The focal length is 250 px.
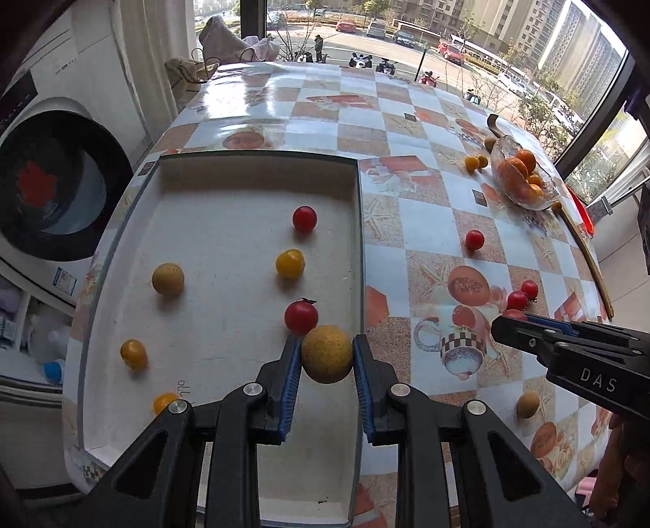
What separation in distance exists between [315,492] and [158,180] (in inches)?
12.43

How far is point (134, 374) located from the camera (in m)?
0.145

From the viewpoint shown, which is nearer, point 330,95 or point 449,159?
point 449,159

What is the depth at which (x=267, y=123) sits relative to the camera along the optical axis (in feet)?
0.924

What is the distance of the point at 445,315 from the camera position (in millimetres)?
198

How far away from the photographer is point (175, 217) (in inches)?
8.15

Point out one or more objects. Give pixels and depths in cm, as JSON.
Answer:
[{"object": "round tan fruit", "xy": [327, 354], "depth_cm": 10.4}, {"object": "shallow white tray", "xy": [228, 175], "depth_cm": 22.7}, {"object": "table", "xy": [406, 228], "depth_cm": 23.1}]

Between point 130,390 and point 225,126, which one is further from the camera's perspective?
point 225,126

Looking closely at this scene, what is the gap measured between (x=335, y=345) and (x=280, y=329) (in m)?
0.080

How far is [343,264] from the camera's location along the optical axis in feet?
0.672

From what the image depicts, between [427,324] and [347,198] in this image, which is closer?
[427,324]

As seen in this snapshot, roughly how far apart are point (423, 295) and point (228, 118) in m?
0.338

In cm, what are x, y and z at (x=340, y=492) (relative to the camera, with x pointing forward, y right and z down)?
(13.1, 0.9, 15.5)

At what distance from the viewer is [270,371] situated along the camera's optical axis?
0.296 ft

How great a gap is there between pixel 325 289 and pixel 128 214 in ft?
0.634

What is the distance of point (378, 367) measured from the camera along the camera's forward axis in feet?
0.306

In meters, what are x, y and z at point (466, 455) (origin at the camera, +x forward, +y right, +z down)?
(0.050, 0.040, 0.051)

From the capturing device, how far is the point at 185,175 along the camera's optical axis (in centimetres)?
22.1
